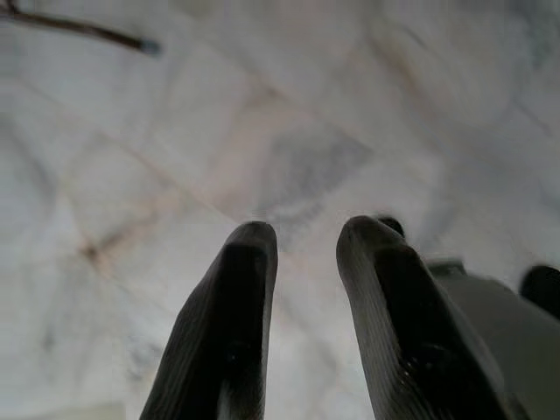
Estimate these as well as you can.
1. For this image, is pixel (29, 151) less than 1200mm away from the camera? Return a boolean.
true
2. Is pixel (39, 245) nearer to the point the photo was taken from than pixel (420, 181)? Return a boolean.
false
3. What's the distance from my viewpoint to pixel (303, 176)? Reply in plain English.
Close to 661mm.
4. depth from camera for pixel (149, 82)
Reply in plain English.
Roughly 787mm.
5. Find the distance between pixel (180, 205) and the camera. Reply in plain English.
Around 707mm.
6. Distance between pixel (303, 176) and pixel (444, 216) please
Reply in plain English.
Looks like 258mm.
7. Checking: how far is pixel (39, 245) from pixel (29, 151)? Reply in plain English.
The distance is about 223mm.
